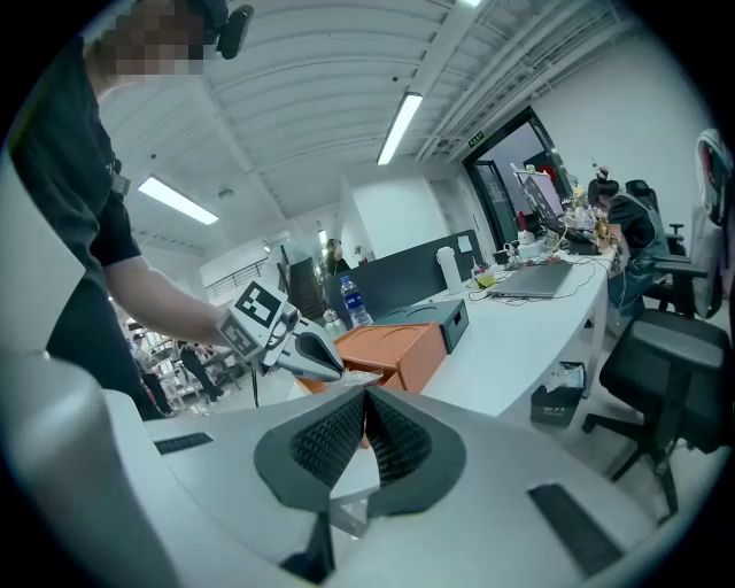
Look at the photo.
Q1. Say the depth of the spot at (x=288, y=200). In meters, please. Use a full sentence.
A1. The spot at (x=288, y=200) is at a depth of 2.72 meters.

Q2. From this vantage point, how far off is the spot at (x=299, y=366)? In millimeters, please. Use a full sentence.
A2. The distance from the camera to the spot at (x=299, y=366) is 226 millimeters.

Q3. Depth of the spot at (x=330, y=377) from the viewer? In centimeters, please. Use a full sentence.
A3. The spot at (x=330, y=377) is at a depth of 24 centimeters.

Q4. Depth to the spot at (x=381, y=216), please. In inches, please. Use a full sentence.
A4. In this image, the depth of the spot at (x=381, y=216) is roughly 99 inches.

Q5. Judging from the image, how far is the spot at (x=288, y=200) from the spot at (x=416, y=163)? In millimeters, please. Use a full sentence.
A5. The actual distance between the spot at (x=288, y=200) and the spot at (x=416, y=163) is close to 2384 millimeters.

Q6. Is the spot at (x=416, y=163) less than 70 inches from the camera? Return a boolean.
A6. False

